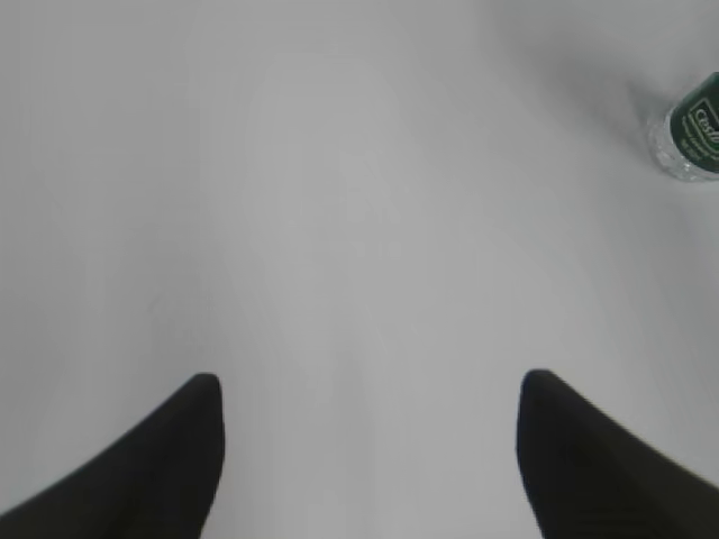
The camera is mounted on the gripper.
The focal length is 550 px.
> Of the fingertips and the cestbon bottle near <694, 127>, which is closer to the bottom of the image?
the fingertips
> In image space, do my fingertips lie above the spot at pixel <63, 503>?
yes
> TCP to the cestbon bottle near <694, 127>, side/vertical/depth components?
right 20.8cm, up 2.2cm and forward 25.9cm
